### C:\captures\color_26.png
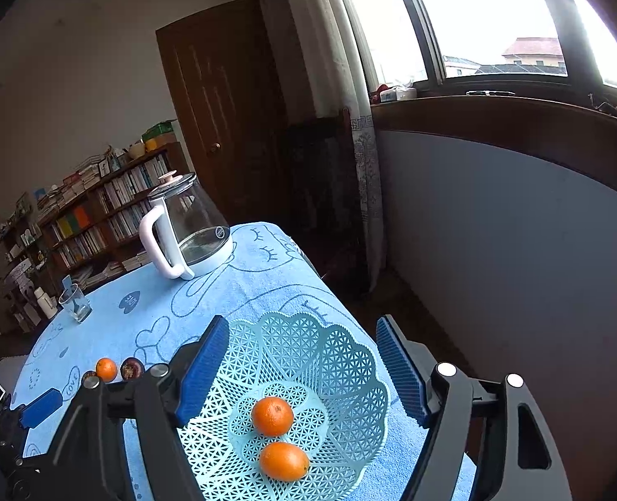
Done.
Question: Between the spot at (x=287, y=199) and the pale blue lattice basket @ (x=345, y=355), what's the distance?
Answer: Roughly 181.5 cm in a straight line.

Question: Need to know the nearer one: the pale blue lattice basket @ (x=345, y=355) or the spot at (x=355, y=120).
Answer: The nearer one is the pale blue lattice basket @ (x=345, y=355).

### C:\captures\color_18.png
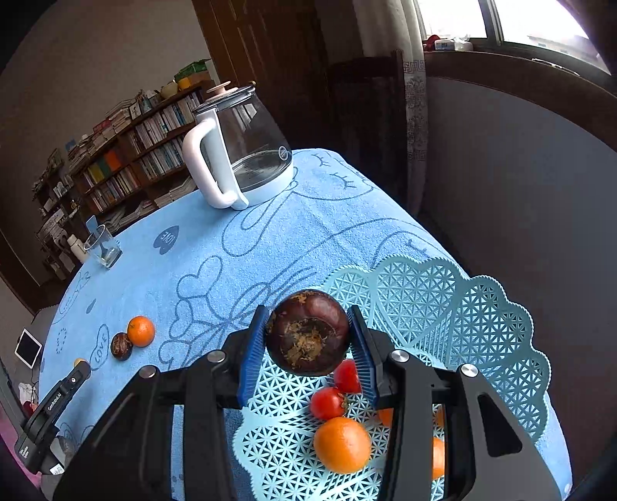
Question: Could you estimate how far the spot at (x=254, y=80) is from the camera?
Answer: 135.9 cm.

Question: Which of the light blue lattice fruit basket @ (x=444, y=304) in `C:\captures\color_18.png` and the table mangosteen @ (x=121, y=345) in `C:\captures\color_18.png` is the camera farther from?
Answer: The table mangosteen is further away.

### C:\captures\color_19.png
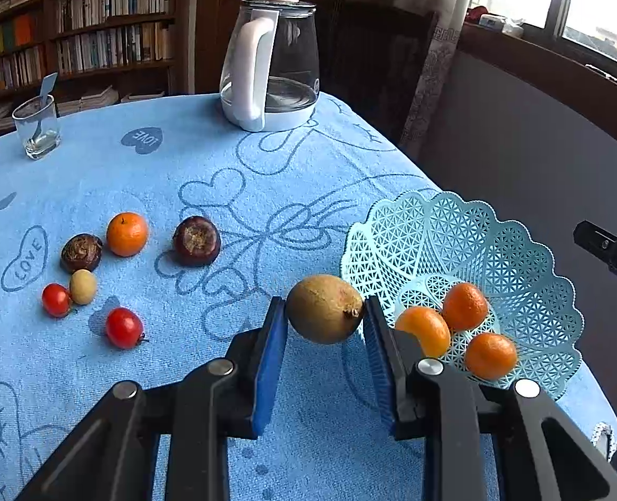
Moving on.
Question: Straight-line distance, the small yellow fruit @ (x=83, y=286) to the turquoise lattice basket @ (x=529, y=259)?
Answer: It's about 39.6 cm.

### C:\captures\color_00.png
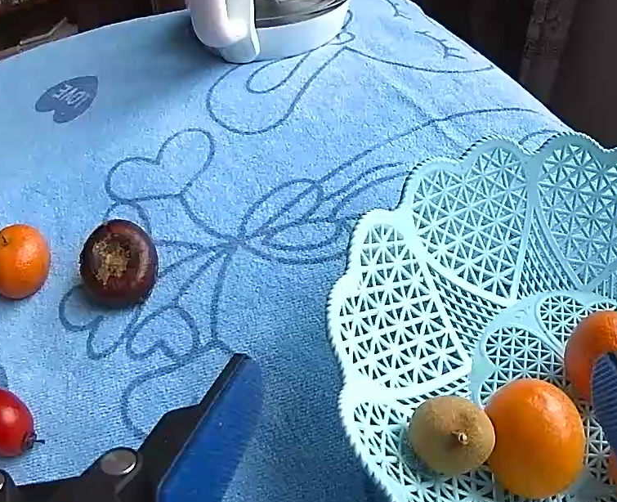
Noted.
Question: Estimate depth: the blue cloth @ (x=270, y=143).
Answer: Somewhere near 31.7 cm.

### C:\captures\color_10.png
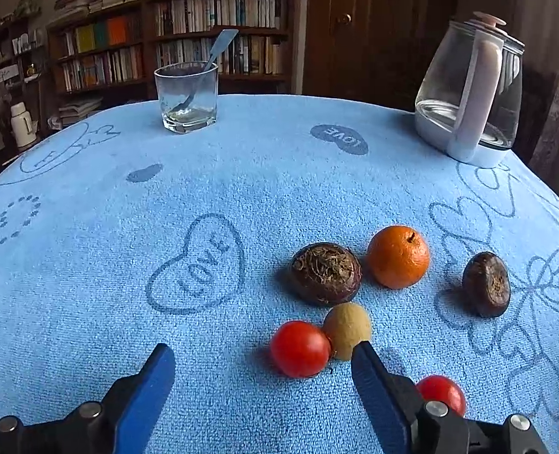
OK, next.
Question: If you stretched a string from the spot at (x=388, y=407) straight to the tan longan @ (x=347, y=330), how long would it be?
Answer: Straight line: 6.2 cm.

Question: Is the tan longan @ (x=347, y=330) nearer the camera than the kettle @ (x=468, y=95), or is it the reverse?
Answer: The tan longan, it seems.

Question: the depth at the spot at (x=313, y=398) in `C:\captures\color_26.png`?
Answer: 22.6 cm, roughly.

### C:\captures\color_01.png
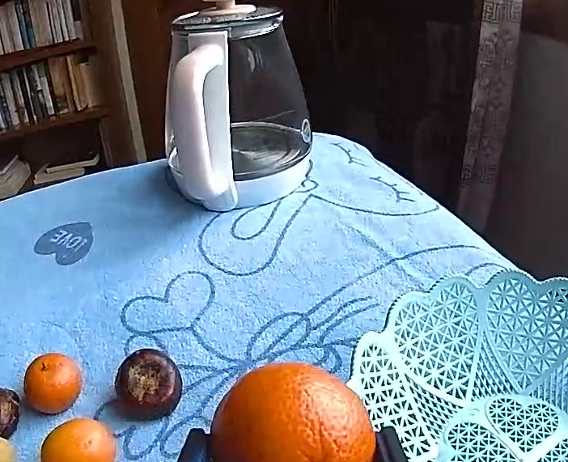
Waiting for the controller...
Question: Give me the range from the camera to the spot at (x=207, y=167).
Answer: Looks like 42.0 cm.

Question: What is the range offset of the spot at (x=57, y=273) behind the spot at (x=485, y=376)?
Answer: The spot at (x=57, y=273) is 13.0 cm farther back.

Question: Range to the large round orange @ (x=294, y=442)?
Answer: 9.3 cm or so.

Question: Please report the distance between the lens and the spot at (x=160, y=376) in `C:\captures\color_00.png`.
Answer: The depth is 21.4 cm.

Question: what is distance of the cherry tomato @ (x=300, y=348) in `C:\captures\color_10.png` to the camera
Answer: Maybe 12.7 cm.

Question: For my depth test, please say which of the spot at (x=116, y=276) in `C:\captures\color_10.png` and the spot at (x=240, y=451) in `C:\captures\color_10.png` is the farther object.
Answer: I think the spot at (x=116, y=276) in `C:\captures\color_10.png`.

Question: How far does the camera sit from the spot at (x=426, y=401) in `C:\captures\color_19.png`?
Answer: Its depth is about 7.0 cm.

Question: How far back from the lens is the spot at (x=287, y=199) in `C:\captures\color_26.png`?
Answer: About 196.1 cm.

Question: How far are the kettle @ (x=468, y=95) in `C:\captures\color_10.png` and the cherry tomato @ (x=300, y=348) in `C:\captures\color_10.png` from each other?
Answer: They're about 30.9 cm apart.

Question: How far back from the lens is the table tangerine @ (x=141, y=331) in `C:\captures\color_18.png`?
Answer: Its depth is about 22.4 cm.

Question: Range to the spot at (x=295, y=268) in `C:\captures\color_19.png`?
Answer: About 27.8 cm from the camera.

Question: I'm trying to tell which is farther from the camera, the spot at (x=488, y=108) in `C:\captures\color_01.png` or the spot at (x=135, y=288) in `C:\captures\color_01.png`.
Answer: The more distant is the spot at (x=488, y=108) in `C:\captures\color_01.png`.

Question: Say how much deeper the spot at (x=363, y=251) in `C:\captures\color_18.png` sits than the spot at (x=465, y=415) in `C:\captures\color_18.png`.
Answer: 21.2 cm.

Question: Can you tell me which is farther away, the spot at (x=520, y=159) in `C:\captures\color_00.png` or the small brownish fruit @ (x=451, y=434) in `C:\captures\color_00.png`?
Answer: The spot at (x=520, y=159) in `C:\captures\color_00.png` is deeper.

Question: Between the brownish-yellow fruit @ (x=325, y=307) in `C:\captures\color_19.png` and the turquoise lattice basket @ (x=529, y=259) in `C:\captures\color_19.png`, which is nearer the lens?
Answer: The brownish-yellow fruit, it seems.

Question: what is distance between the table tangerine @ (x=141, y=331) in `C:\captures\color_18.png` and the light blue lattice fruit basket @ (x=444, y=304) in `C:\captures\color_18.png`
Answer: My estimate is 32.1 cm.

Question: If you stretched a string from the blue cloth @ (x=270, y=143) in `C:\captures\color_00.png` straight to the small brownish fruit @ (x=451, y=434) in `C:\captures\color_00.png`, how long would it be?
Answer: Roughly 22.5 cm in a straight line.

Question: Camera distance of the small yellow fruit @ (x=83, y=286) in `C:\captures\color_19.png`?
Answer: Approximately 21.2 cm.

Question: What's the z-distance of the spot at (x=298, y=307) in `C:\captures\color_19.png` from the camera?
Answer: I'd say 11.4 cm.

